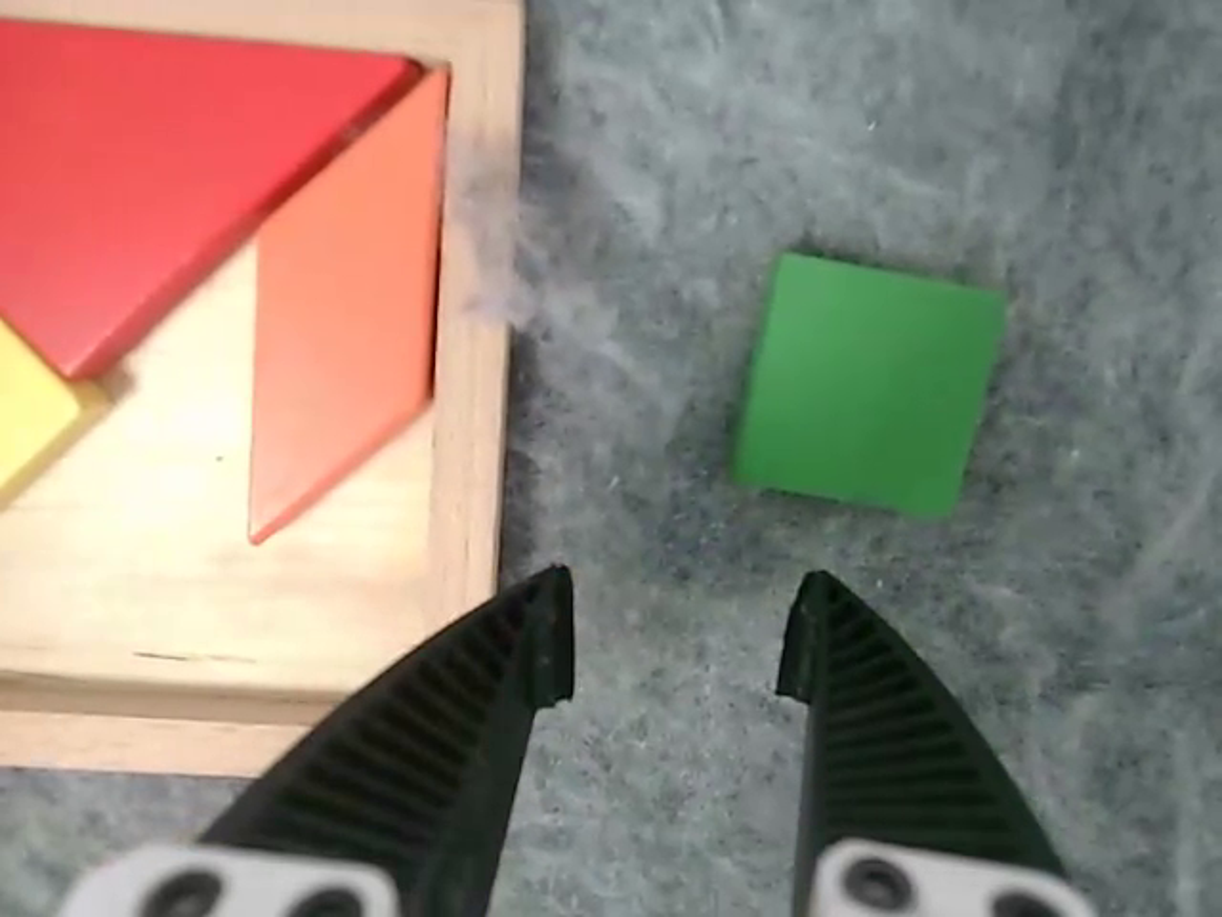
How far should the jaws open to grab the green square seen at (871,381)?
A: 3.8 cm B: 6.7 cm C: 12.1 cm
A

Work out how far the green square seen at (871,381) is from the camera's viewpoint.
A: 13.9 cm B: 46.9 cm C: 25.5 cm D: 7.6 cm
A

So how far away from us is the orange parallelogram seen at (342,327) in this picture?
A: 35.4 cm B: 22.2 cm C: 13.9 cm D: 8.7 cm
C

